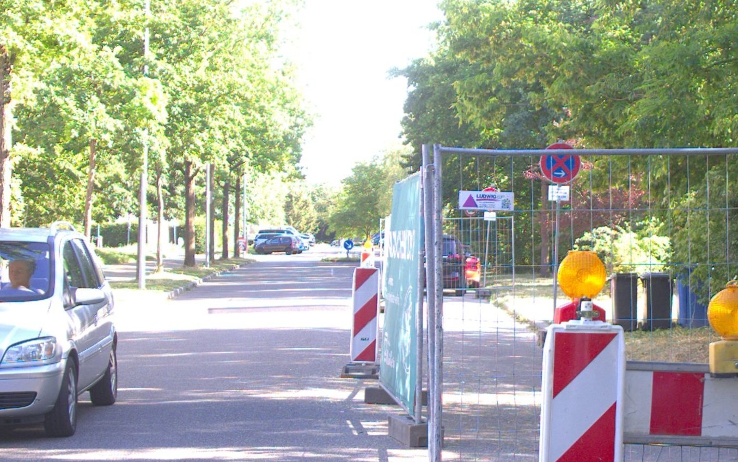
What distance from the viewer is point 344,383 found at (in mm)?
19089

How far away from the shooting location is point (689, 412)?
7.00 meters

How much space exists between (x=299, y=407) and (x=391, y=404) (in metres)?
0.92

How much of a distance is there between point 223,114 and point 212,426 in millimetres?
49964

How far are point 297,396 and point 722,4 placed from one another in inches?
223

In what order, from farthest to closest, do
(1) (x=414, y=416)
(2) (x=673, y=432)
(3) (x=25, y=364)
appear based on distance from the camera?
(1) (x=414, y=416) → (3) (x=25, y=364) → (2) (x=673, y=432)

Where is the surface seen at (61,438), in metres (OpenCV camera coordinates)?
(-2.35, 1.58, 14.31)

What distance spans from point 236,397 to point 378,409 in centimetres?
192

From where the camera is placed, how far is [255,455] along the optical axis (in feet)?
42.3

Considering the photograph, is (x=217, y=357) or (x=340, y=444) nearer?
(x=340, y=444)

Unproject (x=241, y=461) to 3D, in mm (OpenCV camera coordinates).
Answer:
(-861, 1547, 12625)

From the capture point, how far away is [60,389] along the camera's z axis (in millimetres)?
14059

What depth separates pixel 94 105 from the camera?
46.5 meters

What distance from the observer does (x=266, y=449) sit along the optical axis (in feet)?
43.6

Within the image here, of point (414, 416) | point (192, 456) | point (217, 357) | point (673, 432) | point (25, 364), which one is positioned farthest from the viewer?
point (217, 357)

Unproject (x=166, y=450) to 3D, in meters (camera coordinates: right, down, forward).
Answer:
(-1.46, 1.57, 13.47)

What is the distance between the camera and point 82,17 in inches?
1414

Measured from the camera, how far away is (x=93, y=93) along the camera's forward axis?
44.8 metres

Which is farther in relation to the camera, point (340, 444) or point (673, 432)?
point (340, 444)

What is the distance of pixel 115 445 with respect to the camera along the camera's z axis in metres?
13.8

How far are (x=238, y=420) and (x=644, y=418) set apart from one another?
28.6ft

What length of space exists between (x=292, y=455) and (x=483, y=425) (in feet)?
9.25
